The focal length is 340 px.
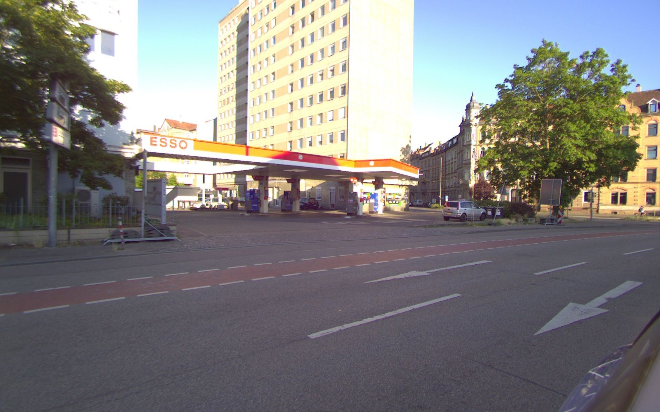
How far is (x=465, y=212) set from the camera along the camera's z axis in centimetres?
2563

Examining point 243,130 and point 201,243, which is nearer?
point 201,243

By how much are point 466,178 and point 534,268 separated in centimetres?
6782

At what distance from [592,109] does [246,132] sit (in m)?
47.7

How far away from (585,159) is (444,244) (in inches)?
1071

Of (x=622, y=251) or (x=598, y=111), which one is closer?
(x=622, y=251)

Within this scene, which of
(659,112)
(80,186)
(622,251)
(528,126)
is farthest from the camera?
(659,112)

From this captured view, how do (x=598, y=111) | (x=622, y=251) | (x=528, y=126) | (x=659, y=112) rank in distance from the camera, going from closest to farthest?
(x=622, y=251), (x=598, y=111), (x=528, y=126), (x=659, y=112)

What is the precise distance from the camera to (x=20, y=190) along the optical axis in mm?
15341

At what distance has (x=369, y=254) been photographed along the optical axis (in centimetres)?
1008

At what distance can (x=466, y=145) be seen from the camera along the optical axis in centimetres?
7155

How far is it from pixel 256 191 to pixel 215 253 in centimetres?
1875

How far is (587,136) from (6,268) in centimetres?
4071

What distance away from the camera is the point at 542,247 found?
12016mm

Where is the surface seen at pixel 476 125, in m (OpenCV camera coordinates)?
(30.93, -15.19, 70.00)

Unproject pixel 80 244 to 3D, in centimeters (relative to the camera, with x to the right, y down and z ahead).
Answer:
(-768, 129, 1071)

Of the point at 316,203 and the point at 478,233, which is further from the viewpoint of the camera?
the point at 316,203

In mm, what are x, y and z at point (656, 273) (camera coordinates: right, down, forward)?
(7220, 1508, 7443)

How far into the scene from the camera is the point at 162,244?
1119 cm

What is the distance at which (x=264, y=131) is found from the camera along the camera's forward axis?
56058mm

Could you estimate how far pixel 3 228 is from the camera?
33.3ft

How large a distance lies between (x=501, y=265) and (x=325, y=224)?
40.2 feet

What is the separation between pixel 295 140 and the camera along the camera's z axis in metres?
49.2
